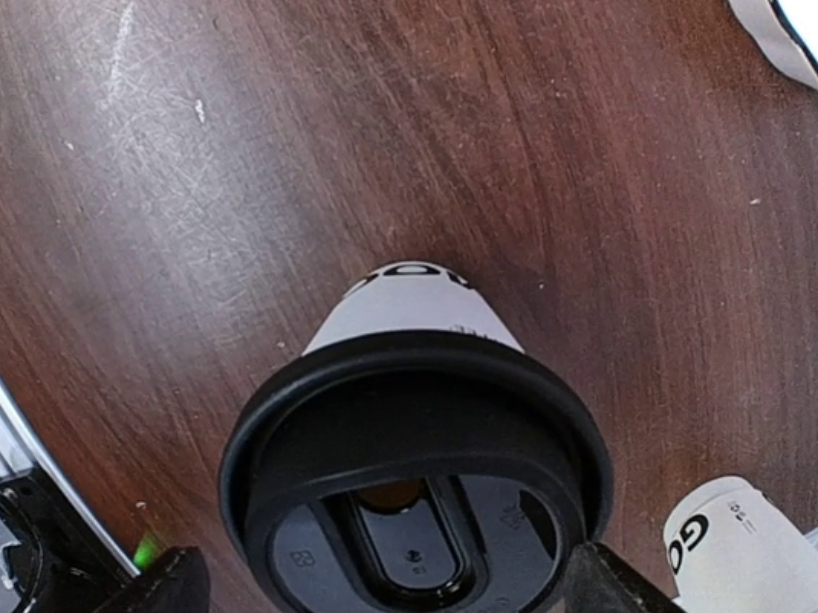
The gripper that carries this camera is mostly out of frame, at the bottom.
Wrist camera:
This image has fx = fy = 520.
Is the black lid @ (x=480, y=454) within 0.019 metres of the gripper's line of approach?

no

